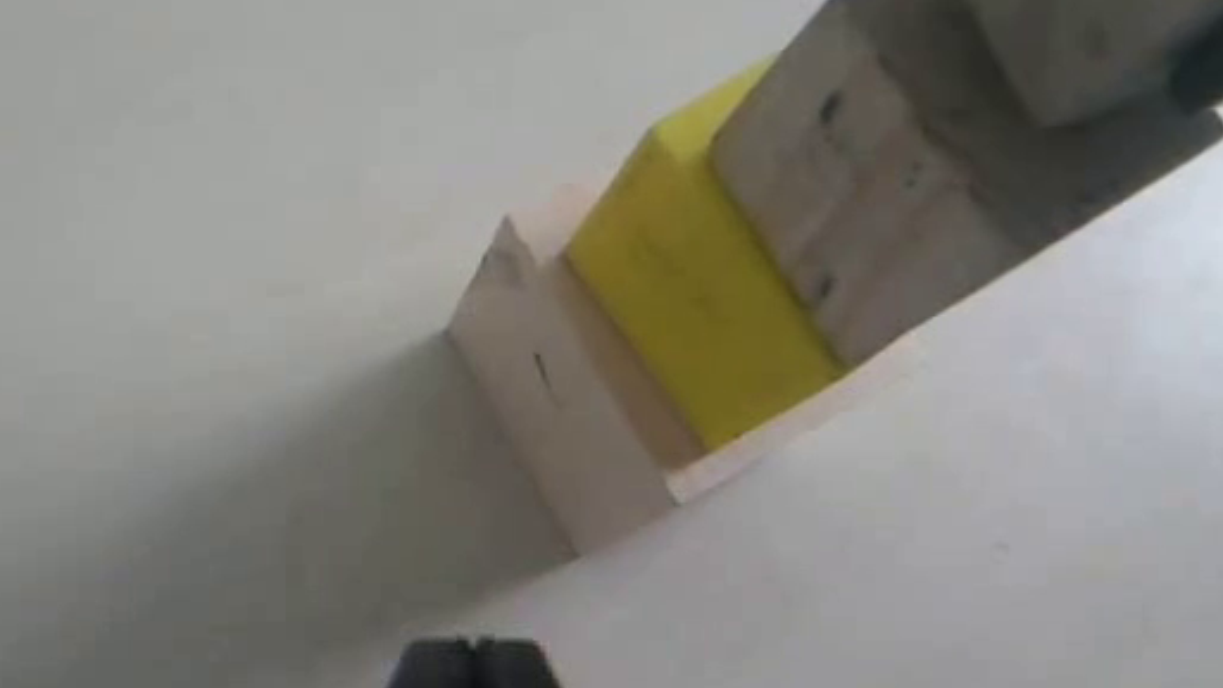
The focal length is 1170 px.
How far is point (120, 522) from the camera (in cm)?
31.8
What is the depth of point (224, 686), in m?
0.31
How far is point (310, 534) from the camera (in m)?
0.33
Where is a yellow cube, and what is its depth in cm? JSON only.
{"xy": [669, 253], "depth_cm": 23.9}
